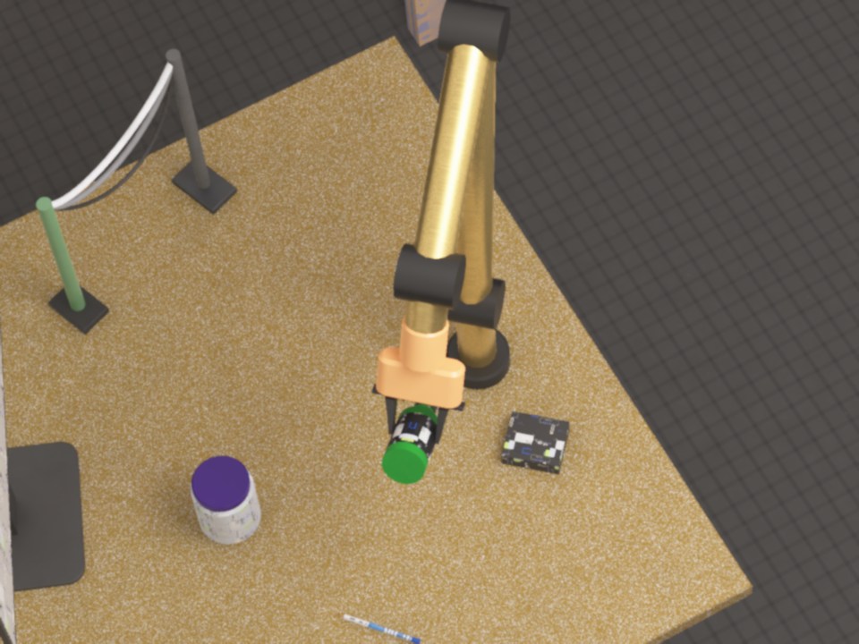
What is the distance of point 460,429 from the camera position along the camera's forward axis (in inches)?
167.62

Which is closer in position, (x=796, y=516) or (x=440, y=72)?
(x=796, y=516)

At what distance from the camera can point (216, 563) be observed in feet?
13.722

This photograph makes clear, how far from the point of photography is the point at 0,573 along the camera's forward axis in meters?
3.933

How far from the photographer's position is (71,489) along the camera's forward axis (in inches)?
166.78

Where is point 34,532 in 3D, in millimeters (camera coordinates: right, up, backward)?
(-553, -295, -4208)

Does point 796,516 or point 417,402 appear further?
point 796,516

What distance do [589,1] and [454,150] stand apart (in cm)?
199.4

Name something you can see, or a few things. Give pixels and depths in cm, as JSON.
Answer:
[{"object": "jar", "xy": [225, 499], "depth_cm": 409.5}, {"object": "pencil", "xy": [381, 629], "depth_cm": 411.6}]

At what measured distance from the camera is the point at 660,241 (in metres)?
5.381

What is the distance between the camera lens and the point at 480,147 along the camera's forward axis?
151.55 inches

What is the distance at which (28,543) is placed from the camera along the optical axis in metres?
4.201

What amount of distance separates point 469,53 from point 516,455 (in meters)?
0.733

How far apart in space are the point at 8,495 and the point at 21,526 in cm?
12.8

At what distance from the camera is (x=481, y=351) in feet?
13.840

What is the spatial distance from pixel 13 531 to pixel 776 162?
1.830 metres

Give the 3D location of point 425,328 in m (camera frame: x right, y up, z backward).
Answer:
(-0.005, -0.008, -3.737)

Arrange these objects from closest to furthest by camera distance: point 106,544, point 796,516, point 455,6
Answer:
point 455,6 → point 106,544 → point 796,516
